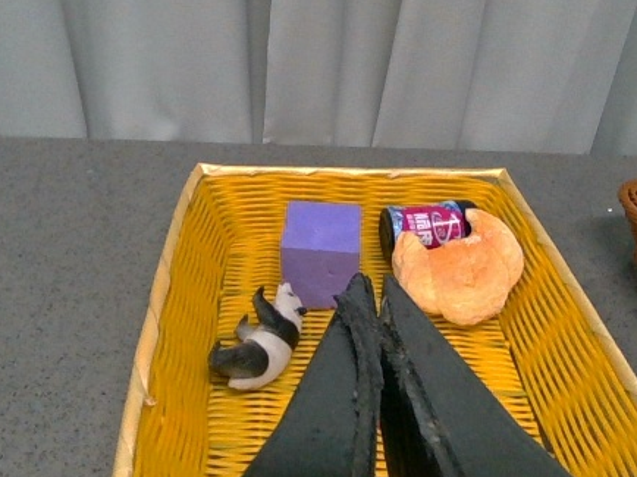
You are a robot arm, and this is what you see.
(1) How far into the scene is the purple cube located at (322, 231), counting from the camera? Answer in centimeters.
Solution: Looks like 42.7 cm.
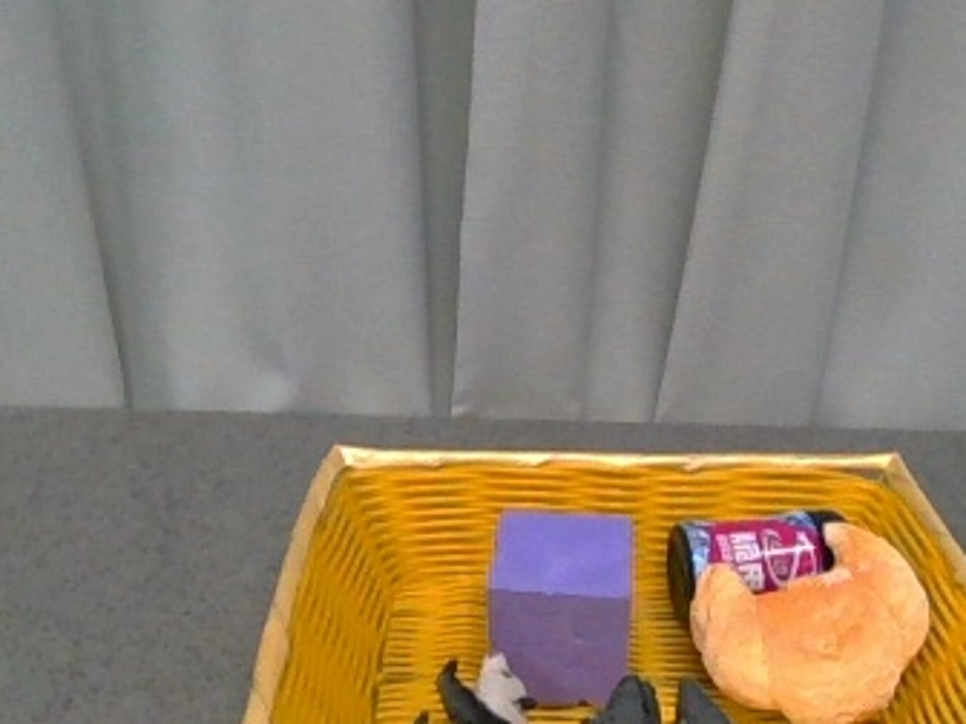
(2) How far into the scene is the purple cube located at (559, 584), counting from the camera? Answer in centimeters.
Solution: Looks like 44.9 cm.
